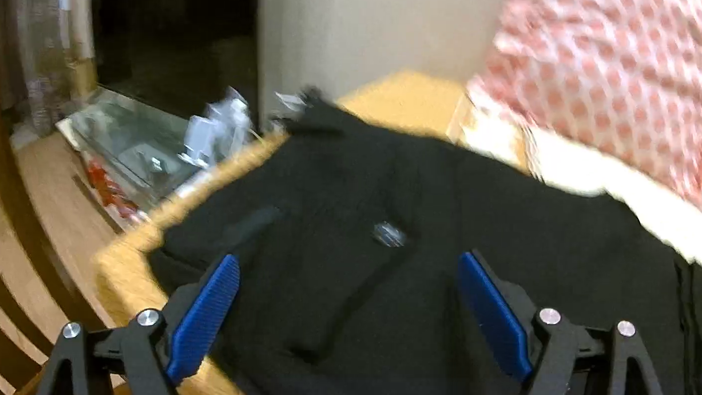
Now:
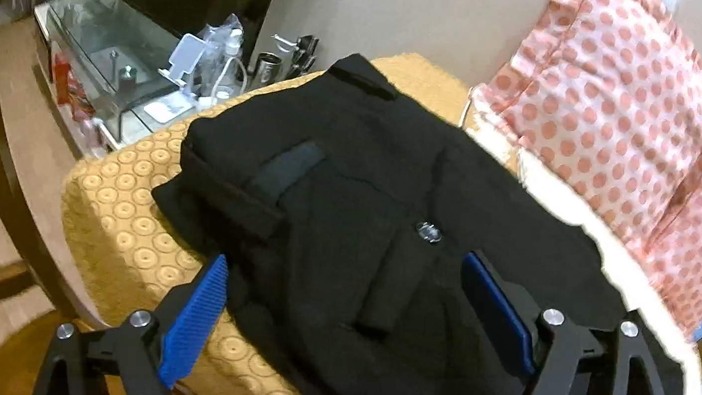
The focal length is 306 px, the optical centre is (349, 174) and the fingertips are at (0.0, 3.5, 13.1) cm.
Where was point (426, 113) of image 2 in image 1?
[388, 133]
